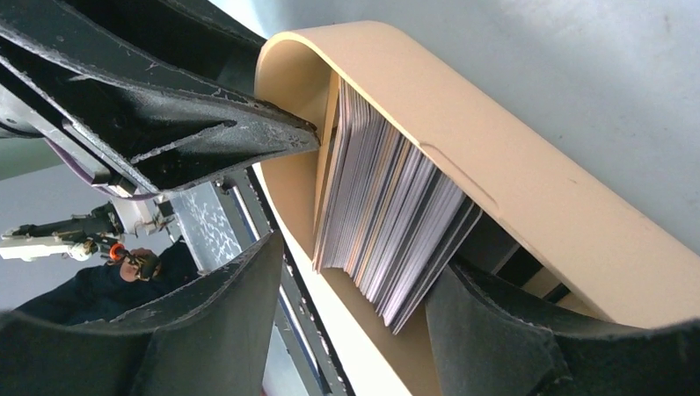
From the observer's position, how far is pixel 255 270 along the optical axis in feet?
0.353

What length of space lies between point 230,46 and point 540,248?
0.147 meters

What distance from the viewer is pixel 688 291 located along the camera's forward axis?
3.13 inches

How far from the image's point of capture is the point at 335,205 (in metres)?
0.151

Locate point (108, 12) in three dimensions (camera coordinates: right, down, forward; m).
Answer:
(-0.101, -0.078, 0.158)

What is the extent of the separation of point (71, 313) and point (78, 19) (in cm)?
106.2

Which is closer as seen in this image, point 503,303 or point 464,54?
point 503,303

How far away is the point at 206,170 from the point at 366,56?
0.101 meters

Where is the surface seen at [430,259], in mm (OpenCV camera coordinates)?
(26, 20, 122)

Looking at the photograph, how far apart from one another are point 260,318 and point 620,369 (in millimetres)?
92

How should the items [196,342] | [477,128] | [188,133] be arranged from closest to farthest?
[196,342] < [477,128] < [188,133]

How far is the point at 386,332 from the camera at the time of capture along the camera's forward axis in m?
0.157

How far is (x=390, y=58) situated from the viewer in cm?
11.6

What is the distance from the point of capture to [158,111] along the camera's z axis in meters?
0.153

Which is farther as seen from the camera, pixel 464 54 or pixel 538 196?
pixel 464 54

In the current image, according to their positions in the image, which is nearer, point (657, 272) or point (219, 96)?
point (657, 272)

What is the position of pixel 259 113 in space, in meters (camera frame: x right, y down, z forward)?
(-0.035, -0.033, 0.149)

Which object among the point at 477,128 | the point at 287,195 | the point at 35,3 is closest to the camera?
the point at 477,128

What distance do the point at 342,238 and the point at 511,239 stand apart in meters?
0.068

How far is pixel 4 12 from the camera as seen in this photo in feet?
0.373

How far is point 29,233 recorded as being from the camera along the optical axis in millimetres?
1060

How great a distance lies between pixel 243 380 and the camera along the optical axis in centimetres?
9.7

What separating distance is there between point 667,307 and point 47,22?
7.31 inches
